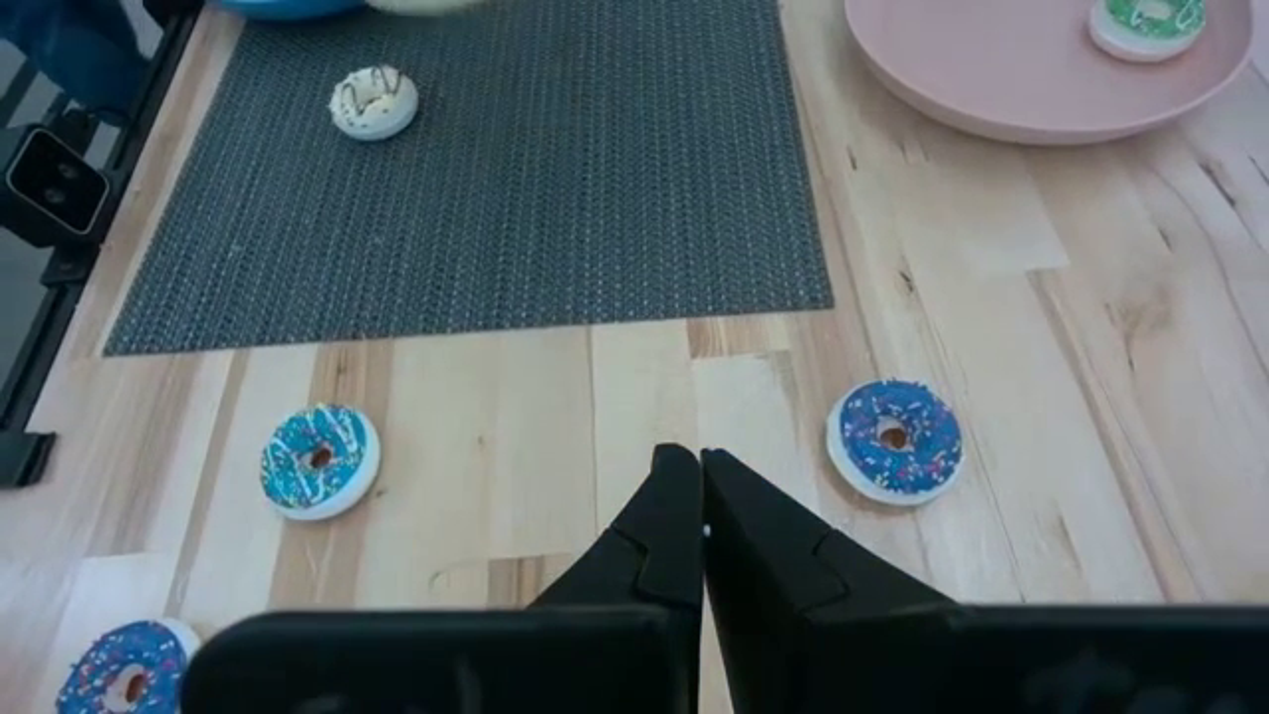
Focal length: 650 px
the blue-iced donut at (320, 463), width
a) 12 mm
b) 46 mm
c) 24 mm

b

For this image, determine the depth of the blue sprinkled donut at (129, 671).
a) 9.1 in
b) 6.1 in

a

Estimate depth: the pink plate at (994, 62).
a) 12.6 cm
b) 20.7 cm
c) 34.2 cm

c

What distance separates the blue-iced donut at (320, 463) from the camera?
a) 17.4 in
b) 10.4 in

b

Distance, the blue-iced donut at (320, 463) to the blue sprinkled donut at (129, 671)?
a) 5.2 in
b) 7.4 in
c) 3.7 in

c

